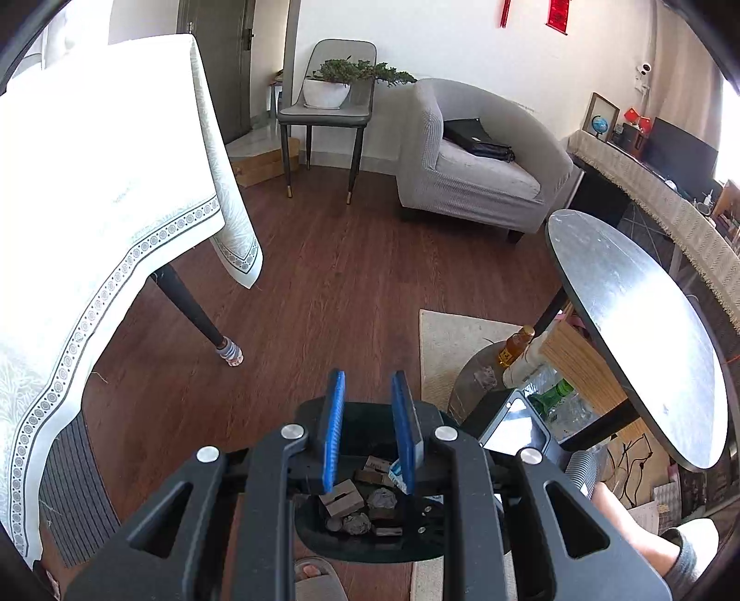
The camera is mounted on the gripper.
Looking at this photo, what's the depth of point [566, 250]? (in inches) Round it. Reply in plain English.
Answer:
From the viewpoint of this photo, point [566, 250] is 11 inches away.
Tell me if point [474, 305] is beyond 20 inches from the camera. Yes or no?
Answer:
Yes.
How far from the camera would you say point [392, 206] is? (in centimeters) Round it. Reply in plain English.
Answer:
The range from the camera to point [392, 206] is 133 centimeters.
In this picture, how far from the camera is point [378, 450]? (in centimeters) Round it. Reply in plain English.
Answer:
The range from the camera to point [378, 450] is 55 centimeters.
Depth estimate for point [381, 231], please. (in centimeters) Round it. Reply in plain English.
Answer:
The estimated depth of point [381, 231] from the camera is 117 centimeters.
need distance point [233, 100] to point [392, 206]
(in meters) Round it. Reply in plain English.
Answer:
The direct distance between point [233, 100] and point [392, 206] works out to 1.83 meters.
